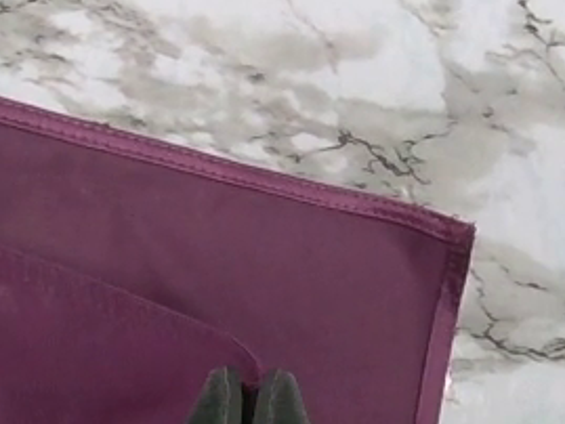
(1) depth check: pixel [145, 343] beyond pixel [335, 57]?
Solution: no
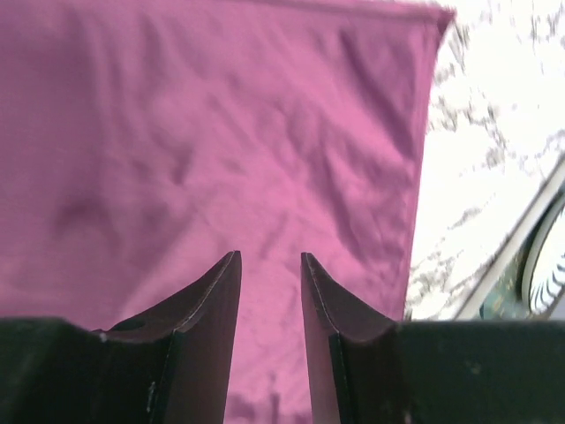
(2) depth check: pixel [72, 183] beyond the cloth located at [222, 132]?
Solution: no
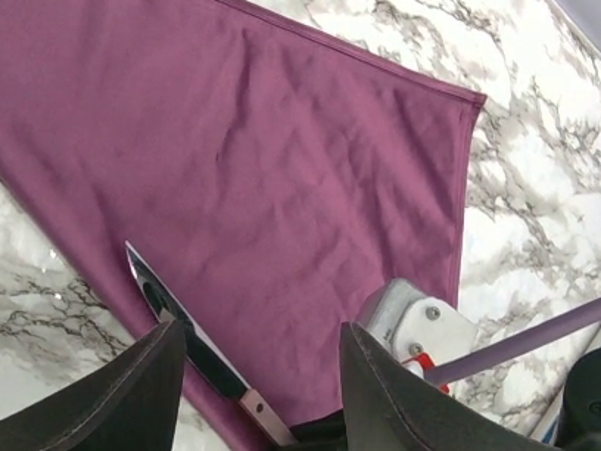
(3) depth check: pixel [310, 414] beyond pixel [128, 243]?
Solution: yes
